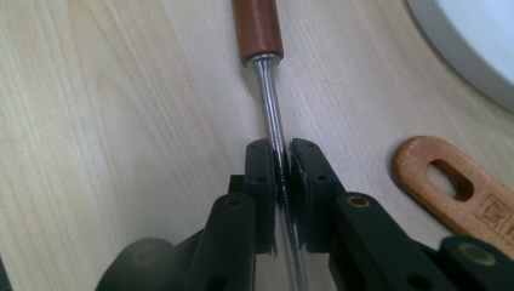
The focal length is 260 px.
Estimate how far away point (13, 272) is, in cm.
11.7
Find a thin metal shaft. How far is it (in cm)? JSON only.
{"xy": [274, 121], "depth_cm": 9.4}
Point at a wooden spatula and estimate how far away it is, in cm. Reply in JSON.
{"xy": [452, 182], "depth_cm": 10.9}
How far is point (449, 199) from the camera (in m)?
0.102
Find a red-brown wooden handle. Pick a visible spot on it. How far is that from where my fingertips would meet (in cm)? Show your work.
Where the fingertips would meet: pixel (277, 165), depth ≈ 11.2 cm
Red-brown wooden handle: pixel (257, 28), depth ≈ 10.2 cm
Forward = object depth - fingertip depth = 10.2 - 11.2 = -1.0 cm
Right of the fingertips ≈ -0.8 cm
Down from the fingertips ≈ -5.4 cm
Straight-line distance = √(forward² + right² + down²) = √((-1.0)² + (-0.8)² + (-5.4)²) = 5.5 cm
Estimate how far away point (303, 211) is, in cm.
8.0
